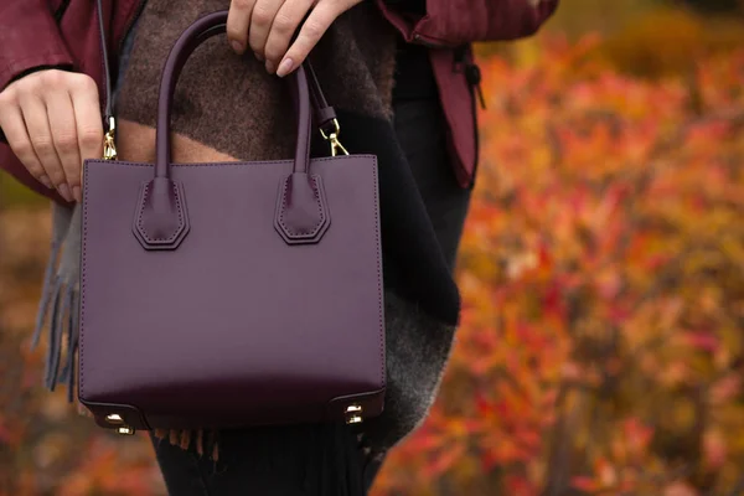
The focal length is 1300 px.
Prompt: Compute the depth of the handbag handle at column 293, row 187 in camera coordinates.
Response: 37.8 inches

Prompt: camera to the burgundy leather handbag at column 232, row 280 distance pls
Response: 37.4 inches

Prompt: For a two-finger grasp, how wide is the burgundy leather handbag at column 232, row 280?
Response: 8.8 inches

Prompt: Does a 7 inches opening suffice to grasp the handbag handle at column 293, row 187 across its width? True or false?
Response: true

